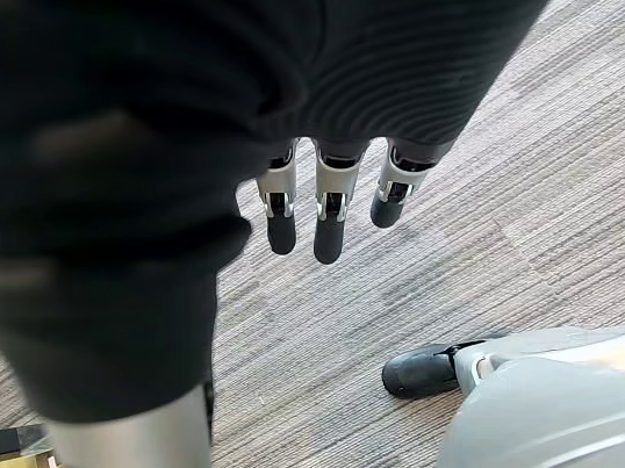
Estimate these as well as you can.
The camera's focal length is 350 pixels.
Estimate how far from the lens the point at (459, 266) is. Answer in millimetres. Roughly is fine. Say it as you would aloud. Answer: Five hundred twenty-four millimetres
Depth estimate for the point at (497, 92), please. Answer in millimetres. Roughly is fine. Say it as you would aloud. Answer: Five hundred seventy-nine millimetres
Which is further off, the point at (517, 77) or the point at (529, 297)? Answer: The point at (517, 77)
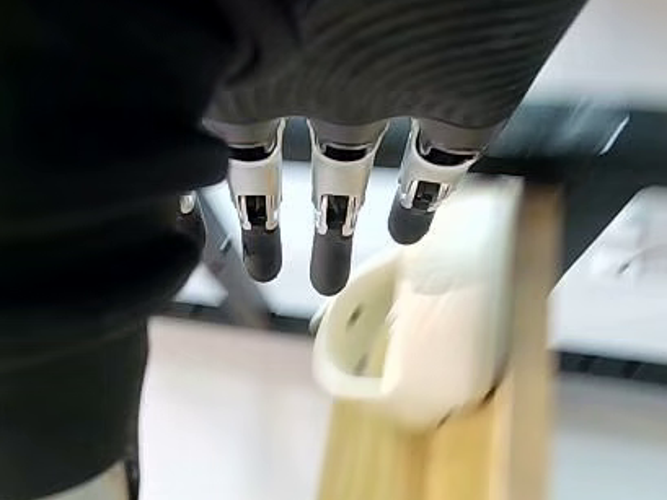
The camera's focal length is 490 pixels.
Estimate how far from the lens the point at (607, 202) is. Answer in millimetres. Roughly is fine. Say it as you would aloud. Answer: Two hundred nineteen millimetres
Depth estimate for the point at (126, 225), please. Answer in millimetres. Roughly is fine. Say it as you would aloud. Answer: Fifty-three millimetres
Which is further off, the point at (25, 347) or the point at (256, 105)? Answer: The point at (256, 105)
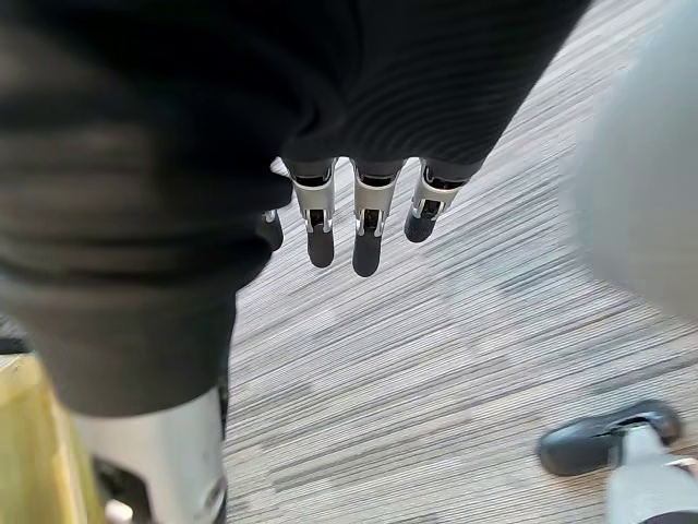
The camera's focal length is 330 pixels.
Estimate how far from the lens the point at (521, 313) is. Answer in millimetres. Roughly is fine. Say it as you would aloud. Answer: Five hundred sixteen millimetres
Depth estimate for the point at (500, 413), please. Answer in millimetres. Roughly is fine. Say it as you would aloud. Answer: Five hundred sixteen millimetres
